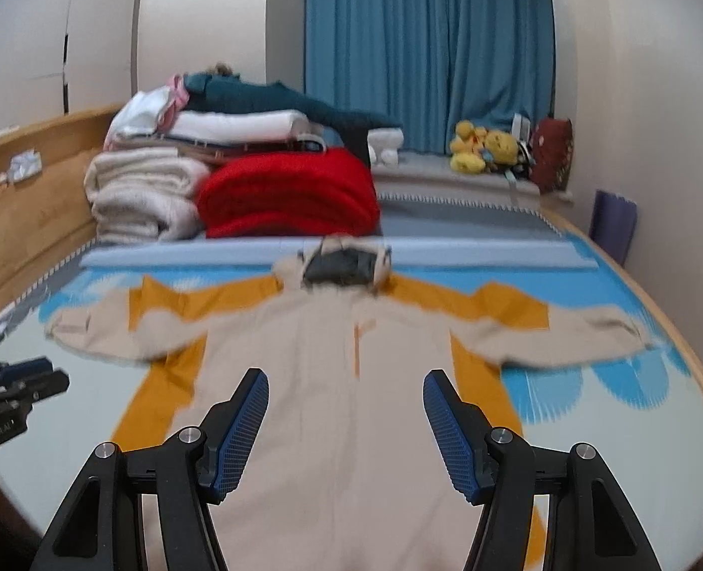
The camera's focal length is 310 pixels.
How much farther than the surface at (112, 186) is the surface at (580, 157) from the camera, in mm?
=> 191
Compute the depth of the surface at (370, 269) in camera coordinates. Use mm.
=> 673
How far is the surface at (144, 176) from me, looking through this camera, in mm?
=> 890
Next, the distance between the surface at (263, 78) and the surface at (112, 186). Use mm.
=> 811
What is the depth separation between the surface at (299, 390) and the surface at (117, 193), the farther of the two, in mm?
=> 416
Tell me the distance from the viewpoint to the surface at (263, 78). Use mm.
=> 1141
